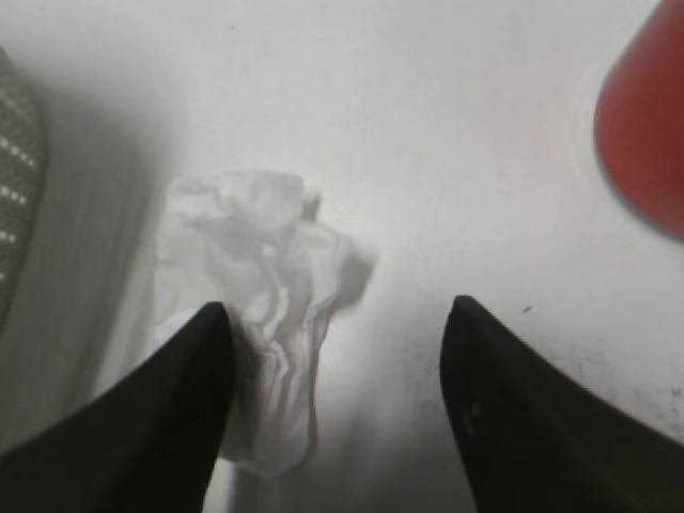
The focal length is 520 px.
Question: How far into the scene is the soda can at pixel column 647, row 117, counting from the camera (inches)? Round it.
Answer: It's about 4in away.

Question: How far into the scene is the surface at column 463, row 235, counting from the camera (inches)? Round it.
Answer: It's about 5in away.

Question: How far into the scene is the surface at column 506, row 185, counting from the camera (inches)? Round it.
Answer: It's about 5in away.

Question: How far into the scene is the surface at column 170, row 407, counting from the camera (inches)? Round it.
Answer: It's about 3in away.

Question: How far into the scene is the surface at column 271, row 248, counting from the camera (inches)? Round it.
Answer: It's about 4in away.

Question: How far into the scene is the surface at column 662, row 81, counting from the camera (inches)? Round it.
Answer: It's about 4in away.

